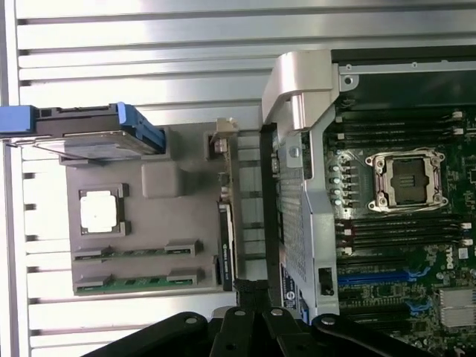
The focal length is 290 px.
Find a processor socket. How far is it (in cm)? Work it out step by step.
Location: (407, 175)
Endpoints: (375, 183), (440, 178)
Apparent span = √((440 − 375)² + (183 − 178)²) = 65 px
Actual span ≈ 8.3 cm
Depth = focal length × actual span / apparent span = 290 × 8.3 / 65 = 37.0 cm
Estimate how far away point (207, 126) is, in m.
0.373
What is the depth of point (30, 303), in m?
0.370
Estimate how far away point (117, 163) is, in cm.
36.7
